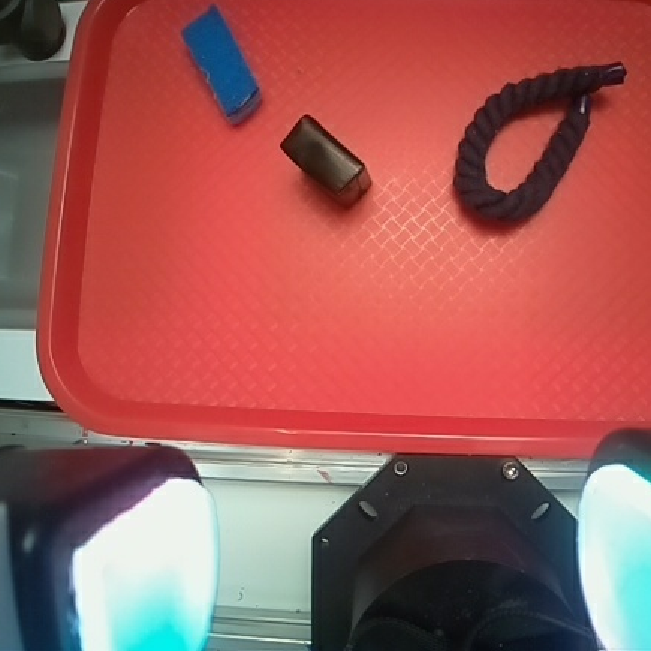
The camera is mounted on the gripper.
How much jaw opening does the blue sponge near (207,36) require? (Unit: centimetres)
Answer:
2.6 cm
